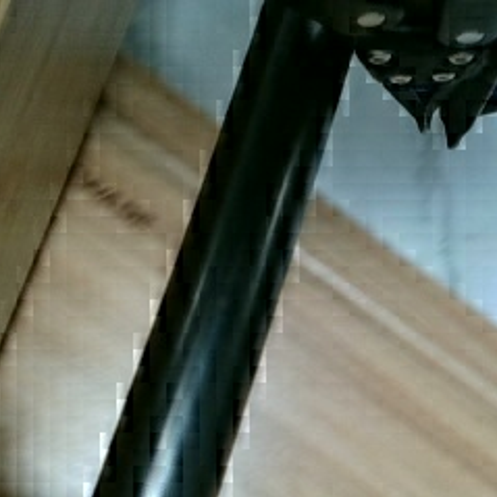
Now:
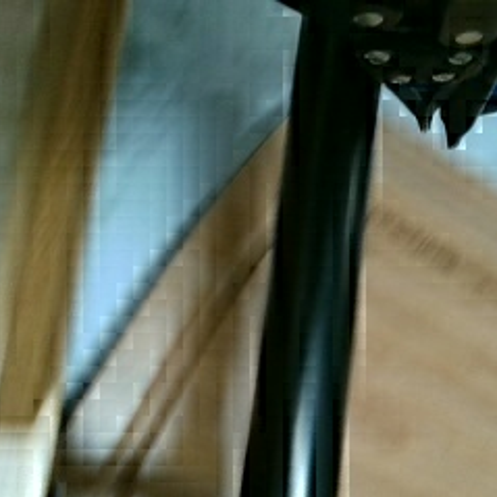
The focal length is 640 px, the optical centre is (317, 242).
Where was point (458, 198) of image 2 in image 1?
[158, 149]
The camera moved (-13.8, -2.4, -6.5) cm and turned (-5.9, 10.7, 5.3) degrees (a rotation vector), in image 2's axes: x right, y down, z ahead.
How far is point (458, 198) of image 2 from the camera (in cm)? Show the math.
In image 1: (158, 149)
Lens distortion: small
Corrected for the turn = (158, 149) rotated by (5.9, -10.7, -5.3) degrees = (6, 94)
Shift in x = 6 - 458 = -452 px
Pixels from centre = 6 - 317 = -311 px
Depth = (focal length * move right - pixels from centre * move ahead) / shift = (640 * (-13.8) - (-311) * (-6.5)) / (-452) = (-8832 - 2021.5) / (-452) = -10853.5 / (-452) = 24.0 cm
